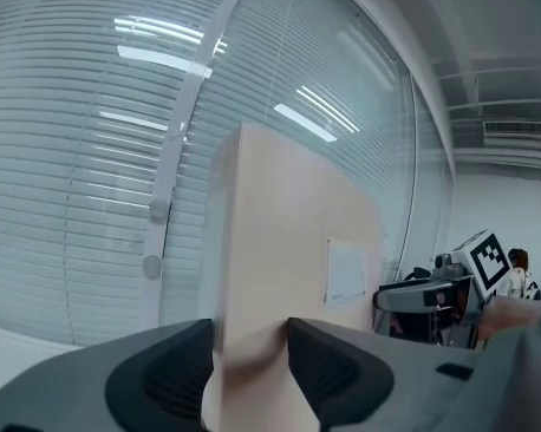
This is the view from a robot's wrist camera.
The box @ (287, 240) is how far from the camera? Use millimetres. Just the number.
108
Please tell me the depth of the surface at (351, 274) as seen from the camera. Use millimetres. Just the number.
139
From this vantage point, how far off is the surface at (221, 117)? Use millimetres. Just the number.
325
depth check: the surface at (325, 124) beyond the surface at (395, 103)? Reply YES or NO.
NO.
